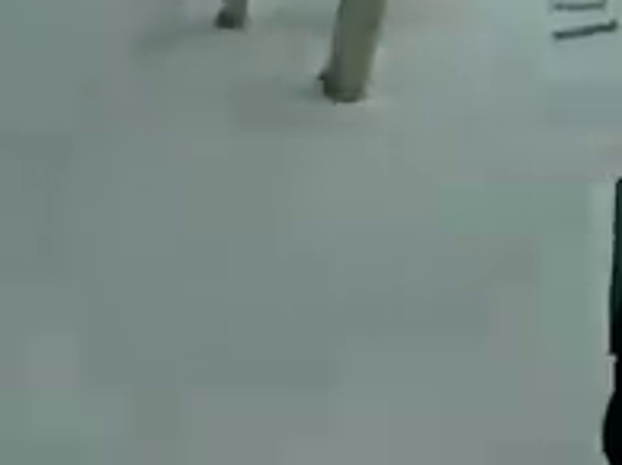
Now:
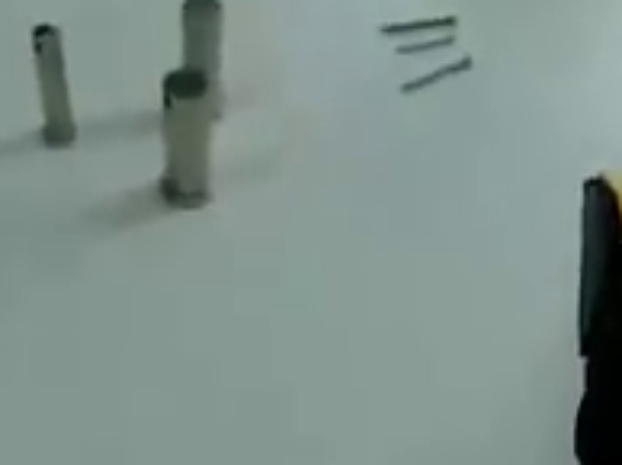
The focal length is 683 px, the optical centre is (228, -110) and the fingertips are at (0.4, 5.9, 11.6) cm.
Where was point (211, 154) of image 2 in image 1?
[372, 61]
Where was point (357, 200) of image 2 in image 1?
[501, 121]
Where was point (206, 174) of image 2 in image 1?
[366, 77]
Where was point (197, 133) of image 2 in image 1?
[364, 36]
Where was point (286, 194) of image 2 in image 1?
[439, 109]
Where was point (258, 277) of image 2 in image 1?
[401, 169]
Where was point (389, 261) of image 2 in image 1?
[523, 178]
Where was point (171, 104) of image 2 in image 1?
out of view
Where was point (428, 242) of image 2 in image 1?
[561, 168]
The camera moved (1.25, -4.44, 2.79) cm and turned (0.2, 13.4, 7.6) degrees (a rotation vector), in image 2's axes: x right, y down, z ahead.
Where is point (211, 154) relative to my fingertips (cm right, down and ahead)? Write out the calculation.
In image 1: (372, 61)
Lens distortion: too large to triangulate
Depth by eye ~ 27.5 cm
Right of the camera ~ -0.7 cm
Down from the camera ~ 11.2 cm
Offset = (right, down, depth) - fingertips = (-0.7, 11.2, 27.5) - (0.4, 5.9, 11.6) = (-1.1, 5.3, 15.9) cm
Between the fingers? no
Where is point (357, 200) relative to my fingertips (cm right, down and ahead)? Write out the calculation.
In image 1: (501, 121)
Lens distortion: too large to triangulate
Depth by eye ~ 28.3 cm
Right of the camera ~ 5.8 cm
Down from the camera ~ 14.0 cm
Offset = (right, down, depth) - fingertips = (5.8, 14.0, 28.3) - (0.4, 5.9, 11.6) = (5.4, 8.1, 16.7) cm
Between the fingers? no
